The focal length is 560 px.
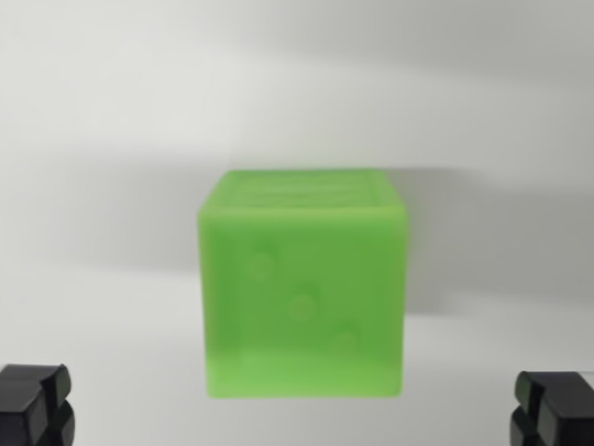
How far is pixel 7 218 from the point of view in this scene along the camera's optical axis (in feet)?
0.665

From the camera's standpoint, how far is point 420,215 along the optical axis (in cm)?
19.9

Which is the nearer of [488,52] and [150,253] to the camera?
[488,52]

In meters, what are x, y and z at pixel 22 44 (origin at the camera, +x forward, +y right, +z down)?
(0.188, -0.090, -0.059)

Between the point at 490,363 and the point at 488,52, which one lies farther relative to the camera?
the point at 490,363

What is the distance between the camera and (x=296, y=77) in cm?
18.8

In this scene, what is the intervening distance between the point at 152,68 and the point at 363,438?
161 mm

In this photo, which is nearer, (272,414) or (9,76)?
(9,76)

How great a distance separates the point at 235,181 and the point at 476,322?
10.5cm

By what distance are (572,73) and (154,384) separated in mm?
188

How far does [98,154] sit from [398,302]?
116 mm

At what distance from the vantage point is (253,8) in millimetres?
183

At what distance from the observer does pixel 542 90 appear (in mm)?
187

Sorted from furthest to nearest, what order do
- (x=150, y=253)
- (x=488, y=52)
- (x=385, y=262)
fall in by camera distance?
(x=150, y=253) > (x=488, y=52) > (x=385, y=262)

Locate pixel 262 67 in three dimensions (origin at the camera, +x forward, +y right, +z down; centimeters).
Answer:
(18.8, -1.2, -5.2)

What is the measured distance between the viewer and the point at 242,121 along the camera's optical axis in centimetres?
19.2

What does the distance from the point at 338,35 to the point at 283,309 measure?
9.3 cm

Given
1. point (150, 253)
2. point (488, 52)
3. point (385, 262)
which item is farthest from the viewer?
point (150, 253)

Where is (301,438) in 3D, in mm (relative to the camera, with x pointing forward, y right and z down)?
(223, 2, 87)

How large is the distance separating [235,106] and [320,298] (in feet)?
0.253

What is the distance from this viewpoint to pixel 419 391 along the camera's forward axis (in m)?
0.216

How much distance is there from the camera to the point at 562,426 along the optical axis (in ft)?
0.292

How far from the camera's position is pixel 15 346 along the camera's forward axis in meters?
0.215
